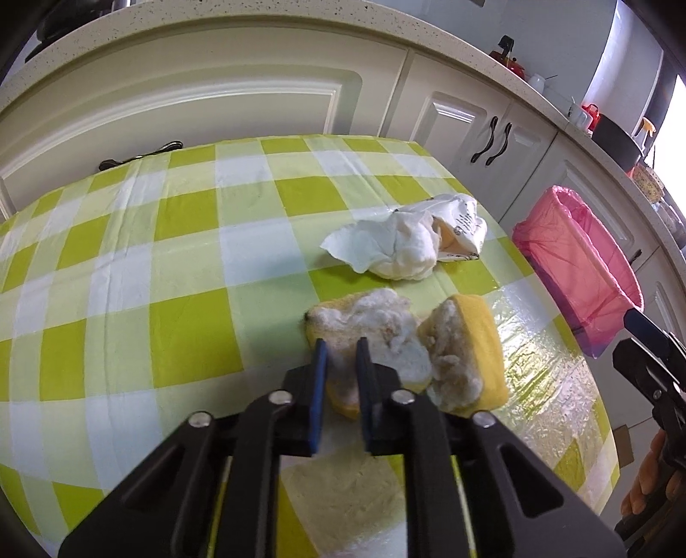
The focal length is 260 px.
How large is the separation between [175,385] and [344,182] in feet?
0.763

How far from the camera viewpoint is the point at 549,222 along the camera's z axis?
0.252 m

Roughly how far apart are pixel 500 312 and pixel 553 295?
5.28 inches

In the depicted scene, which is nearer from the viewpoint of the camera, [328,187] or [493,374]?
[493,374]

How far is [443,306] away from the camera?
0.416 ft

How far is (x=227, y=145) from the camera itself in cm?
26.7

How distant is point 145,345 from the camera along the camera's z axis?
0.125m

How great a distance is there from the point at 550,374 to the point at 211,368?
0.267 metres

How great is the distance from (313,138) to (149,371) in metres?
0.318

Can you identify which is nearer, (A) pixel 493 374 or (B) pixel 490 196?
(A) pixel 493 374

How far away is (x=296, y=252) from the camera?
191mm

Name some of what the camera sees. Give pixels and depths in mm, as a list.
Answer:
- green checked table [129,258]: 154 mm

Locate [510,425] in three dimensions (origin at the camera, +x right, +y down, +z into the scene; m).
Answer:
(0.121, 0.102, 0.141)

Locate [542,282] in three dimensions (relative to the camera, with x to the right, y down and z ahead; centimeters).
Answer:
(25.4, 0.0, 26.4)

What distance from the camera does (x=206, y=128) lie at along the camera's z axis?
268mm

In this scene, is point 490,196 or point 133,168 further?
point 490,196

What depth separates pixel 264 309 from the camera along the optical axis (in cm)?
15.9

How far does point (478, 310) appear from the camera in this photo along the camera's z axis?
0.418 feet
